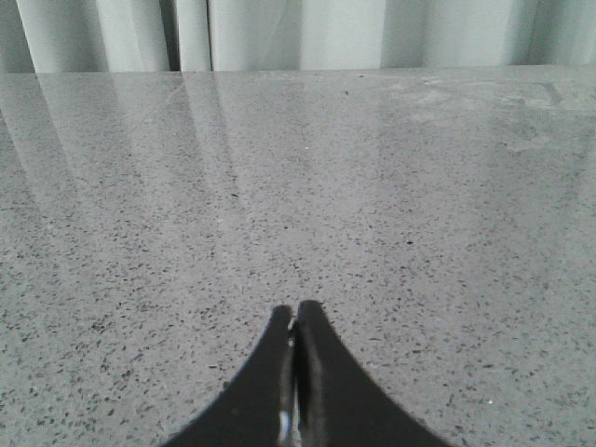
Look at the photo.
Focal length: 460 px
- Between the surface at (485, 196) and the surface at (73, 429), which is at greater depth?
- the surface at (485, 196)
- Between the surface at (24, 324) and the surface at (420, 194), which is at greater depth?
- the surface at (420, 194)
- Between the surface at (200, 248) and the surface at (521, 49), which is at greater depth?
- the surface at (521, 49)
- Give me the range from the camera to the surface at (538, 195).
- 0.315m
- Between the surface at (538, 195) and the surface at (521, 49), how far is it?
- 0.411m
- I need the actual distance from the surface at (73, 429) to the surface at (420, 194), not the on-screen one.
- 0.245m
